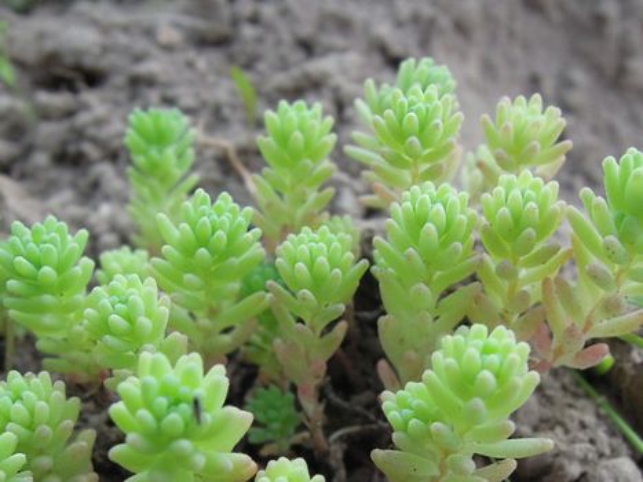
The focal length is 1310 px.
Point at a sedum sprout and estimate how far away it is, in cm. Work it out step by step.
Location: (315, 309)
Edges: (315, 446), (318, 229)
Apparent span = sqrt((318 - 315)^2 + (446 - 229)^2) = 217 px
Physical span: about 4.4 cm
Depth = focal length * physical span / apparent span = 1310 * 4.4 / 217 = 26.6 cm
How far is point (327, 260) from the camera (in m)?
0.257
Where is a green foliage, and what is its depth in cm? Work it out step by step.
Location: (423, 273)
Edges: (404, 382), (439, 186)
Apparent span = sqrt((439 - 404)^2 + (382 - 186)^2) = 199 px
Physical span: about 3.9 cm
Depth = focal length * physical span / apparent span = 1310 * 3.9 / 199 = 25.7 cm
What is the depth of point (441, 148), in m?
0.274
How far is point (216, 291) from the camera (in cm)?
26.7
